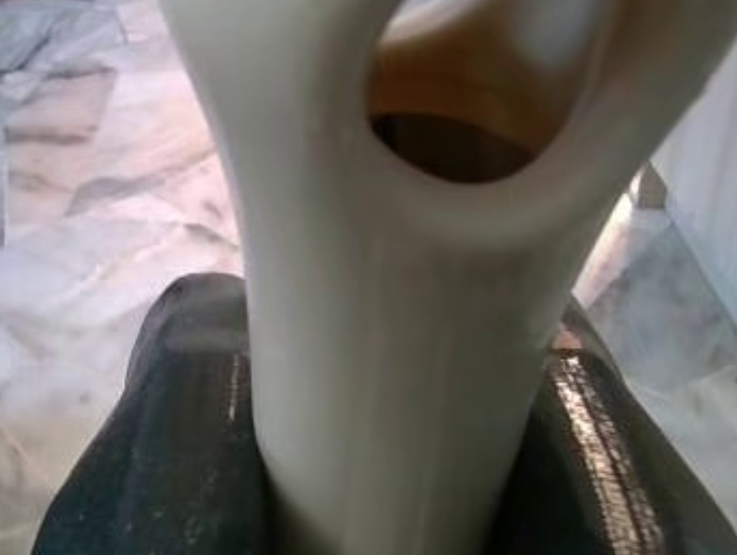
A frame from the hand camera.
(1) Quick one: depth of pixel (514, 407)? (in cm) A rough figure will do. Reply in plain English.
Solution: In this image, the depth of pixel (514, 407) is roughly 6 cm.
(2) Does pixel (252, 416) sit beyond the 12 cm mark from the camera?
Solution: No.
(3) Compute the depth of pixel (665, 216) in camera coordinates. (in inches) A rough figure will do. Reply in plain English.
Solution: From the viewpoint of this photo, pixel (665, 216) is 55 in away.
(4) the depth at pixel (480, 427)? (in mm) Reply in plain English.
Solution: Pixel (480, 427) lies at roughly 62 mm from the camera.
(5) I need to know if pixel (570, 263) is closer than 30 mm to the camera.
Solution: No.
